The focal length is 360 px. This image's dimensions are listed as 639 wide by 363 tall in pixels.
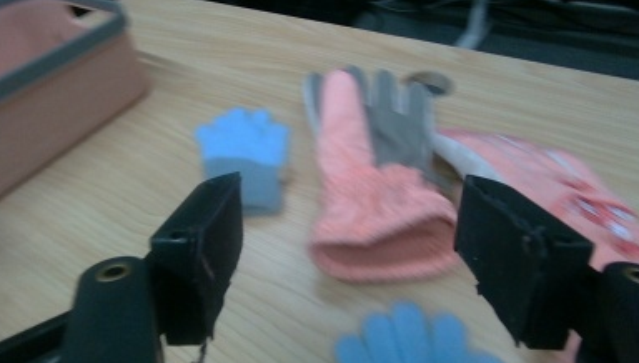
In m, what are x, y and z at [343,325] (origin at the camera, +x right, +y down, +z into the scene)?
(0.015, 0.088, 0.221)

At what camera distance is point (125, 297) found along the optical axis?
0.059m

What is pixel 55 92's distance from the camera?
31.6cm

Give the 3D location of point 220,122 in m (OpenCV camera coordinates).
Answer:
(-0.098, -0.058, 0.356)

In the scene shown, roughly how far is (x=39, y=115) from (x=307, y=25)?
330 mm

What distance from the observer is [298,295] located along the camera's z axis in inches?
9.25

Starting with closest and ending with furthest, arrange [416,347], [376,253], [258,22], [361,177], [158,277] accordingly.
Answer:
[158,277] → [416,347] → [376,253] → [361,177] → [258,22]

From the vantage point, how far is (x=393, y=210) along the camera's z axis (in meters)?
0.216

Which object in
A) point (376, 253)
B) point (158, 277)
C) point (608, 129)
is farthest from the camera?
point (608, 129)

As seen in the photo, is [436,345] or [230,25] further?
[230,25]

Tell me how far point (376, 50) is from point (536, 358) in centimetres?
34.9

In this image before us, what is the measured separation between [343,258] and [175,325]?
166mm

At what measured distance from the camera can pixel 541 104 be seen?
346 millimetres

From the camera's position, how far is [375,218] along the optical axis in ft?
0.708

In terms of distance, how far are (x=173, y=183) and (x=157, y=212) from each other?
0.030 meters

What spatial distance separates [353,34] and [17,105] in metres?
0.363

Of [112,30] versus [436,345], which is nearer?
[436,345]

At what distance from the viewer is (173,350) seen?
0.217 m

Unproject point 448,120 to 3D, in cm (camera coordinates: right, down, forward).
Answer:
(12.1, -5.7, 34.0)

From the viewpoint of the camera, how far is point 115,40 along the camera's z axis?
0.347 metres

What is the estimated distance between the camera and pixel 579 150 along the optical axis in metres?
0.303

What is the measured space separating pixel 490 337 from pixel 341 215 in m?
0.111

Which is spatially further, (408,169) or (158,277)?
(408,169)
